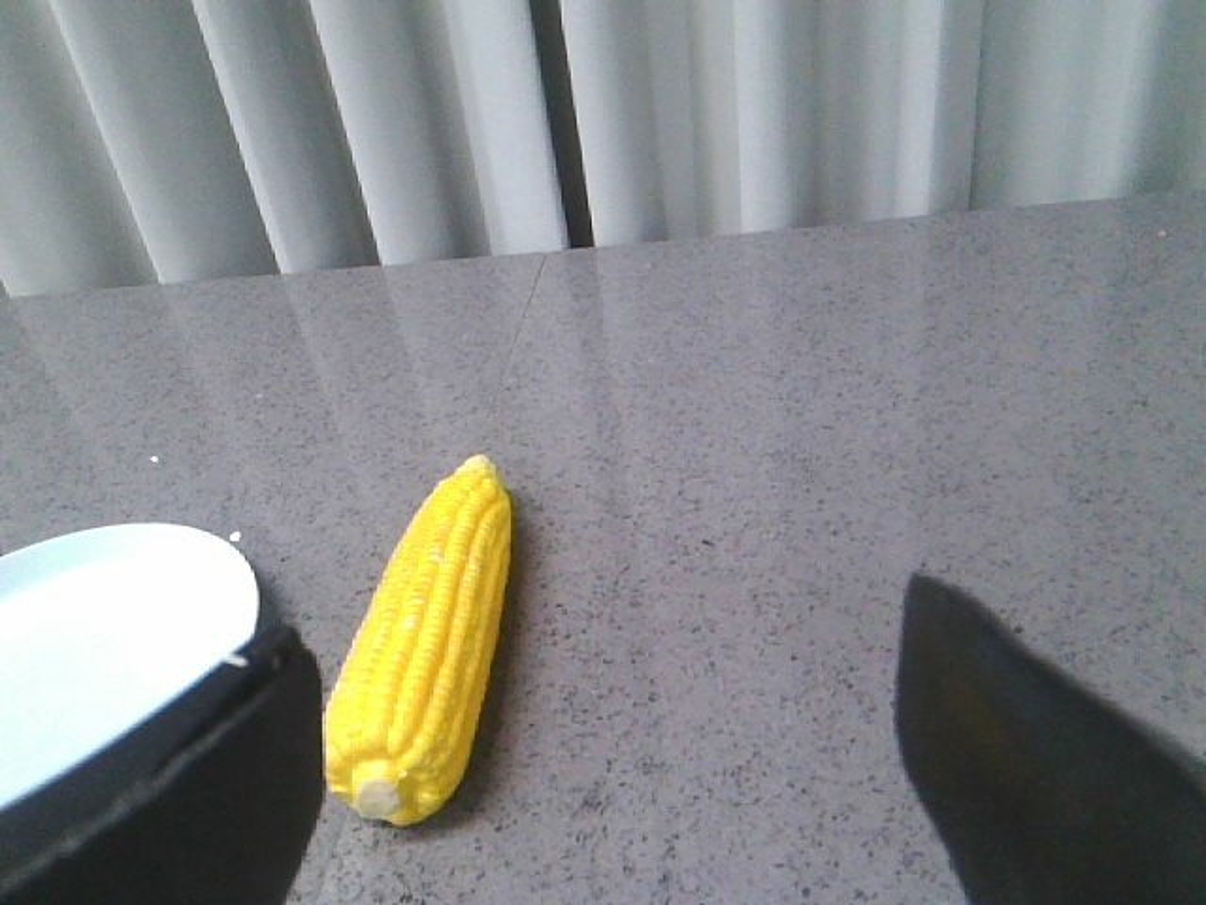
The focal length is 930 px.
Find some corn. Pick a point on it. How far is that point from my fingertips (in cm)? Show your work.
Where the fingertips would meet: at (620, 685), depth ≈ 11.7 cm
Corn: at (400, 724), depth ≈ 28.7 cm
Ahead = object depth − fingertip depth = 28.7 − 11.7 = 17.0 cm
Right of the fingertips ≈ -6.4 cm
Down from the fingertips ≈ 5.9 cm
Straight-line distance = √(ahead² + right² + down²) = √(17.0² + (-6.4)² + 5.9²) = 19.1 cm
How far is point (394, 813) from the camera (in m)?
0.292
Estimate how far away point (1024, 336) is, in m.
0.521
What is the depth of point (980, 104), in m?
0.659
